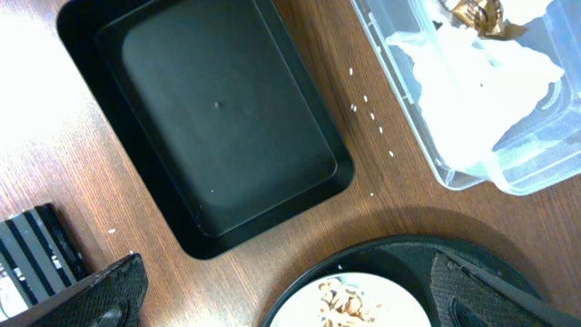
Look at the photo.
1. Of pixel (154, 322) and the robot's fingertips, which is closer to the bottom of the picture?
Pixel (154, 322) is nearer the bottom of the picture than the robot's fingertips.
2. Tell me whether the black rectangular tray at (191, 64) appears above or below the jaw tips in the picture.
The black rectangular tray at (191, 64) appears above the jaw tips in the picture.
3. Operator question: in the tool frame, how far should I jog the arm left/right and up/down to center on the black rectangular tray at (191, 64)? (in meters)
You'd move 0.105 m to the left and 0.031 m up.
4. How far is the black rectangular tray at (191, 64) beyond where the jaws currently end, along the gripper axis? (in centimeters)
The black rectangular tray at (191, 64): 25.2 cm.
